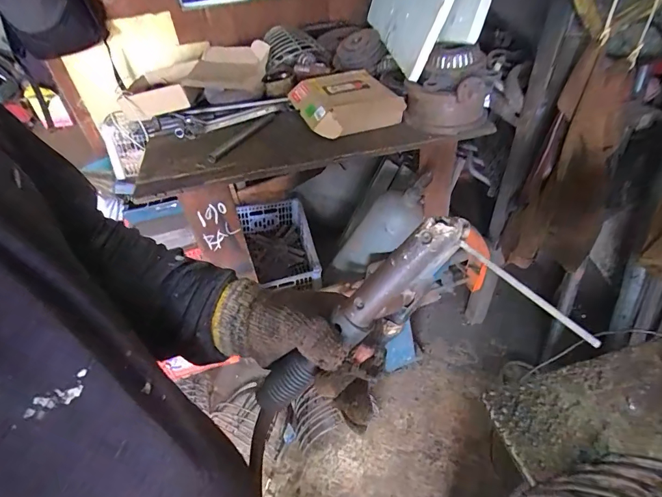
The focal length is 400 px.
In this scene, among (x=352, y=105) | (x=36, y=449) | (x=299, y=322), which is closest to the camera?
(x=36, y=449)

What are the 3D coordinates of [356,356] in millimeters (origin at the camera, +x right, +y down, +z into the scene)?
(20, 86, 314)

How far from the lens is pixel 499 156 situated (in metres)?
1.201

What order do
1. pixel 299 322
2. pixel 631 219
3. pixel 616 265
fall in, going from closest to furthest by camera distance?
1. pixel 299 322
2. pixel 631 219
3. pixel 616 265

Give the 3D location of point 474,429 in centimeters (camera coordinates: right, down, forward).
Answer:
(43.3, 54.7, 119.5)

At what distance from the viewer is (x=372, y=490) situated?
1112 millimetres

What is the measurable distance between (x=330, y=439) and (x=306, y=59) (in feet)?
3.906

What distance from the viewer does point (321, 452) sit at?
1.196m

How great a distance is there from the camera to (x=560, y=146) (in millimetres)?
867

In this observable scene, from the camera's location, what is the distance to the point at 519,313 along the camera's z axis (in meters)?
1.433

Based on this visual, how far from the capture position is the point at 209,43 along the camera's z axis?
5.203 feet

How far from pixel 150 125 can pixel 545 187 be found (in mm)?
1099

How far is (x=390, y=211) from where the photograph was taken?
3.638ft

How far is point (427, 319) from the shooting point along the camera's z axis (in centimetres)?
148.8

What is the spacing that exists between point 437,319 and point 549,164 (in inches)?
32.24

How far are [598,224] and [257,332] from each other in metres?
0.950

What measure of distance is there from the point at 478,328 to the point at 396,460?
587 millimetres

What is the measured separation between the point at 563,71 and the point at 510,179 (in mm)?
295

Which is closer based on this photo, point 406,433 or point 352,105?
point 352,105

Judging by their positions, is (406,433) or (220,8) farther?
(220,8)

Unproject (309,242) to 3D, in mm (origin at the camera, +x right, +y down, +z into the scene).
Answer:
(-86, -25, 1604)

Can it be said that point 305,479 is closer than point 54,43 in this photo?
Yes

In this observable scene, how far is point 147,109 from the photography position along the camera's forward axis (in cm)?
117.3
